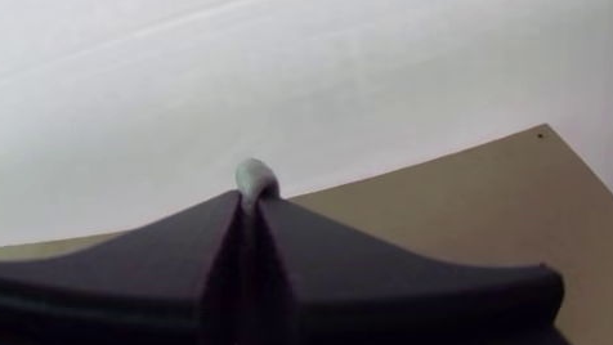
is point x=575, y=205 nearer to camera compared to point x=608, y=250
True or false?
false
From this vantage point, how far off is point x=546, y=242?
~352 mm
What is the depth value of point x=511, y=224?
~381 mm
